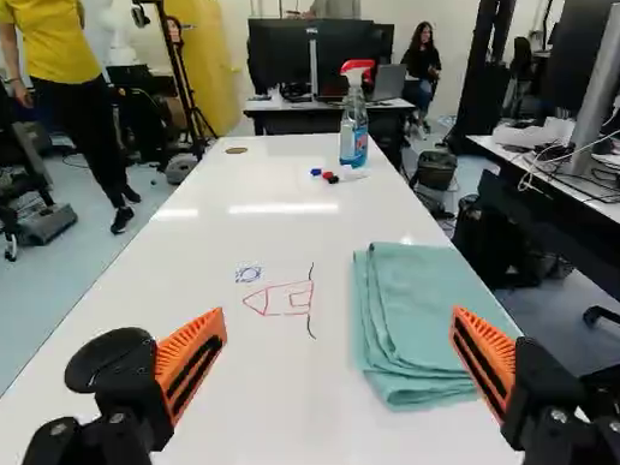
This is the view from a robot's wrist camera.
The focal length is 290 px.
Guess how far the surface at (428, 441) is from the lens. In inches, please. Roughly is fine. Roughly 9 inches.
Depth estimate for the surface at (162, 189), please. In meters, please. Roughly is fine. It's about 2.74 meters away.
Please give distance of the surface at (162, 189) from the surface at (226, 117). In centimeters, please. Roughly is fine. 214 centimeters or so.
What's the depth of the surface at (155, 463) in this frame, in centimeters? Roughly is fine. The depth is 24 centimeters.
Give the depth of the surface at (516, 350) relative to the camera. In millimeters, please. 111 millimeters.
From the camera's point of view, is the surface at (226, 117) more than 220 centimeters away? Yes.
